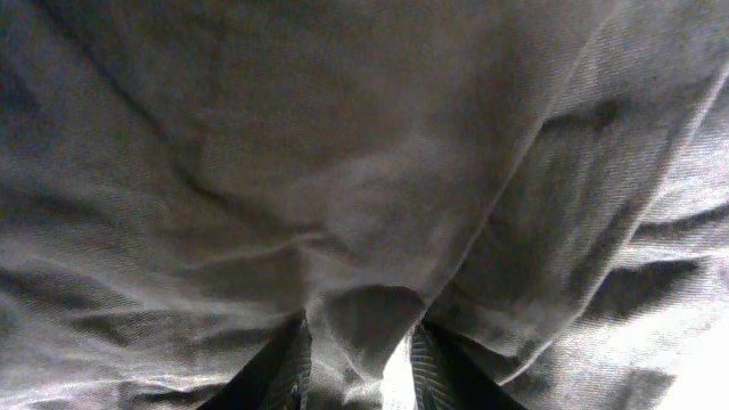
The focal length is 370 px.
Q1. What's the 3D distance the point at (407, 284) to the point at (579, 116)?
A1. 5 cm

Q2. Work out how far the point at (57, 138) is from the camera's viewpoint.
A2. 8 cm

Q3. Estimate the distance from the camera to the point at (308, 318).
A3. 10 cm

